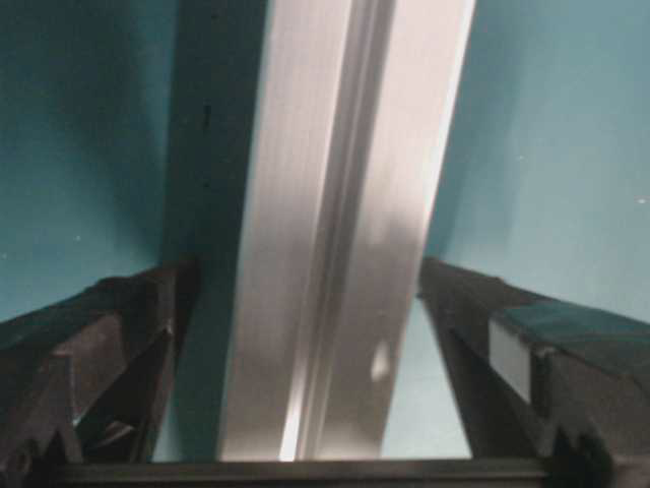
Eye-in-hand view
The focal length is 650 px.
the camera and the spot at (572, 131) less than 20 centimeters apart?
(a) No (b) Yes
b
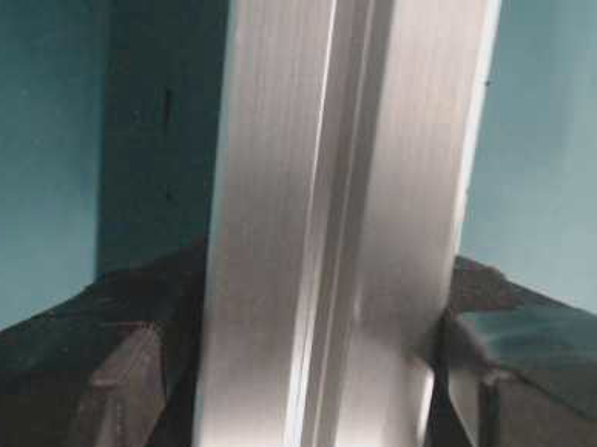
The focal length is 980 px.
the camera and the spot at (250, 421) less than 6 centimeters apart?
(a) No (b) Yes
a
